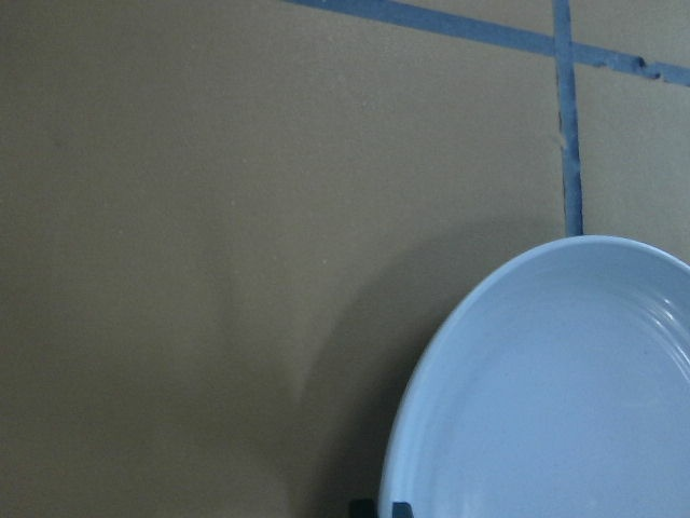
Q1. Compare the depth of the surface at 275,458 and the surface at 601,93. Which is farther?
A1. the surface at 601,93

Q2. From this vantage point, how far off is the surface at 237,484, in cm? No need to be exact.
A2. 16 cm

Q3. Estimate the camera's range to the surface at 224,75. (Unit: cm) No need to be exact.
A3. 18 cm

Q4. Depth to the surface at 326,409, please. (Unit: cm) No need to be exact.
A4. 17 cm

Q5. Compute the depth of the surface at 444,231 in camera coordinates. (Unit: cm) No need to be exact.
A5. 20 cm

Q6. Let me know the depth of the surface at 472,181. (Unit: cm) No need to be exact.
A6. 21 cm

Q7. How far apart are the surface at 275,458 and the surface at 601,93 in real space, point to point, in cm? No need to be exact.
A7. 21 cm

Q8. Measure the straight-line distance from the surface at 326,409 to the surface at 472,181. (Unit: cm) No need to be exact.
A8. 11 cm

